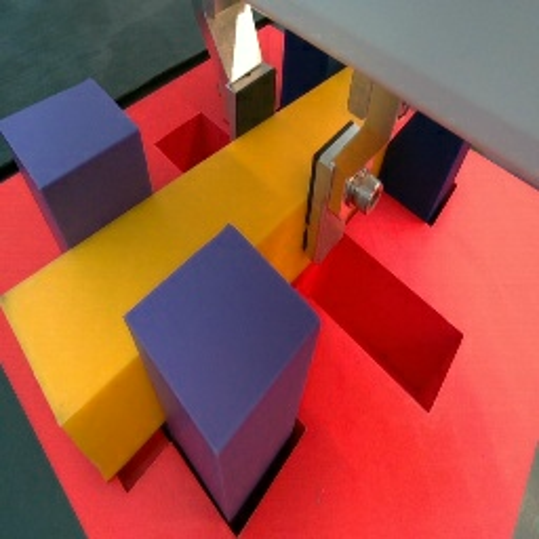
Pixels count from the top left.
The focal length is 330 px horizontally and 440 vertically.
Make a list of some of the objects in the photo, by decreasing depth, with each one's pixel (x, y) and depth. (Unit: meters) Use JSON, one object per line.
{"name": "dark blue block", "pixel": [304, 66], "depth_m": 0.175}
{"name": "dark blue block", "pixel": [420, 167], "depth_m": 0.154}
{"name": "dark blue block", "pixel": [76, 152], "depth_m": 0.091}
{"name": "dark blue block", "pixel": [226, 346], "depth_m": 0.067}

